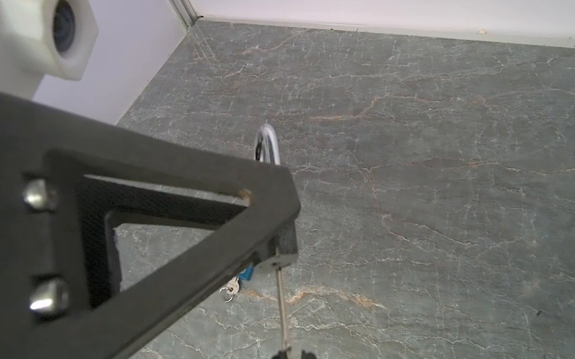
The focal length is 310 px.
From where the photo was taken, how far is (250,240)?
86mm

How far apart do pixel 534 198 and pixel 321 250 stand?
0.805ft

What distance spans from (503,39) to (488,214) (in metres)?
0.274

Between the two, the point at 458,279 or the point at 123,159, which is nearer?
the point at 123,159

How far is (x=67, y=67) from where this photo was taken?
0.402 ft

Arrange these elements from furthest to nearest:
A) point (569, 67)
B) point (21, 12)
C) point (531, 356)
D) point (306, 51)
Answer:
point (306, 51) → point (569, 67) → point (531, 356) → point (21, 12)

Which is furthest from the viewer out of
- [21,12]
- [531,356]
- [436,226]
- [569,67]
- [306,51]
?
[306,51]

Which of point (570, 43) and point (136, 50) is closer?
point (570, 43)

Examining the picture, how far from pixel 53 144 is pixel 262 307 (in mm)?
338

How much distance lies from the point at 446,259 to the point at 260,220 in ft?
1.048

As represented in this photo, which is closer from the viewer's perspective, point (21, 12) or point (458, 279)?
point (21, 12)

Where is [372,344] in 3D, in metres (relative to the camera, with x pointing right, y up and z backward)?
(0.090, -0.164, -0.319)

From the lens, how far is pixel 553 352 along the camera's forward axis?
0.274 metres

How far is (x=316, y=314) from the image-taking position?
350 millimetres

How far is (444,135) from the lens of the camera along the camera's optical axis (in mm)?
416

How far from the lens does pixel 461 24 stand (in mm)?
507

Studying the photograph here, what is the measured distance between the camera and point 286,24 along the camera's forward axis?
2.121ft

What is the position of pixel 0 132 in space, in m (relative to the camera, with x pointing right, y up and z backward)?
(-0.061, 0.009, -0.067)

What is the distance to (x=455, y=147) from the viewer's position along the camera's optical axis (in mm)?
404

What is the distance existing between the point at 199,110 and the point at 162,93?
0.123 m

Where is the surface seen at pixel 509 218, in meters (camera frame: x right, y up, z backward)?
(0.247, -0.041, -0.341)

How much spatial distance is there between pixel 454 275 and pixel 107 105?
686 millimetres

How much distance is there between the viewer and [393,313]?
1.075 ft
